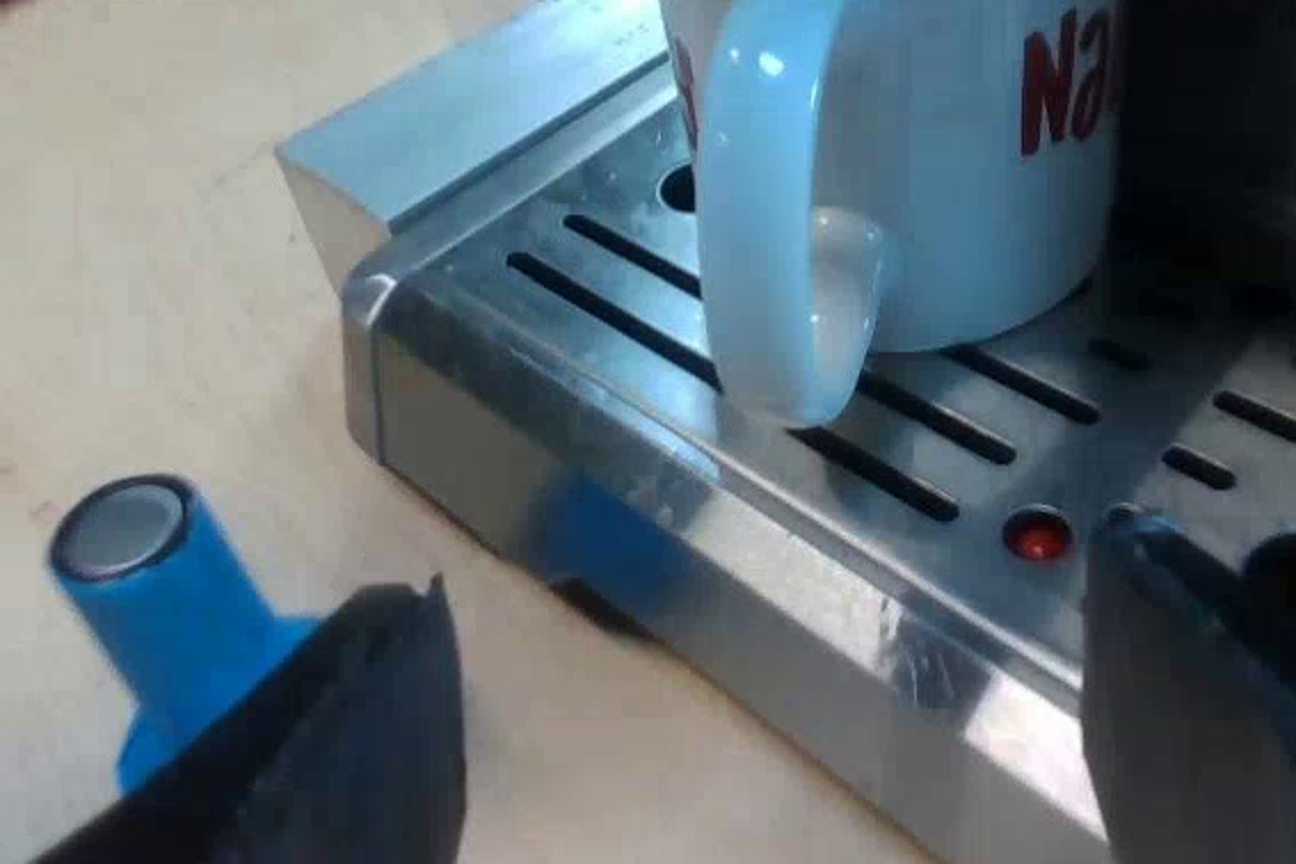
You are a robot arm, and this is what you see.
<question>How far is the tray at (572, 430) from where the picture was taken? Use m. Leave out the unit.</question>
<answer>0.253</answer>
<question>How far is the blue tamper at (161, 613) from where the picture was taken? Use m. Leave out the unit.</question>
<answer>0.225</answer>
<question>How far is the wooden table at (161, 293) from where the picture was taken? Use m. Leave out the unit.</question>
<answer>0.391</answer>
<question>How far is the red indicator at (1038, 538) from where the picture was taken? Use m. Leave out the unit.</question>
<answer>0.219</answer>
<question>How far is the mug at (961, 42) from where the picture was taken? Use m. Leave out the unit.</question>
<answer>0.210</answer>
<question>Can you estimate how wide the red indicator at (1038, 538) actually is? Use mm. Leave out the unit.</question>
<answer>11</answer>
